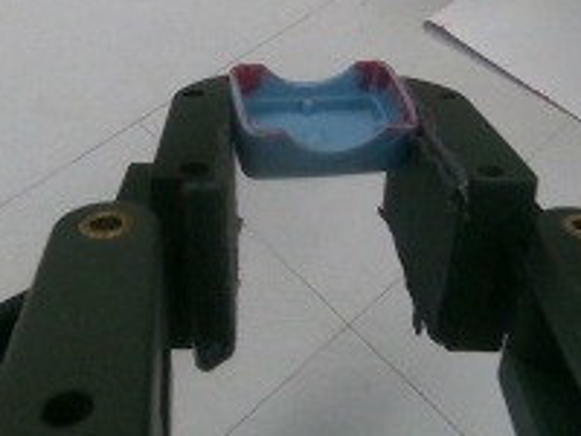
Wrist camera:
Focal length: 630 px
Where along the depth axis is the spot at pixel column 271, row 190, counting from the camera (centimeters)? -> About 18.2 centimeters
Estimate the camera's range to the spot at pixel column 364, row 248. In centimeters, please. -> About 17.2 centimeters
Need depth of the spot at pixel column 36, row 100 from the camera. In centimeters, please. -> About 20.1 centimeters
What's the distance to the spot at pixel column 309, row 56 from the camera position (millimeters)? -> About 213 millimeters
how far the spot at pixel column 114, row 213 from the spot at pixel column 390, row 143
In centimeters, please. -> About 3.6 centimeters
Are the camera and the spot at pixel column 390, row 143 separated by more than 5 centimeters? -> Yes
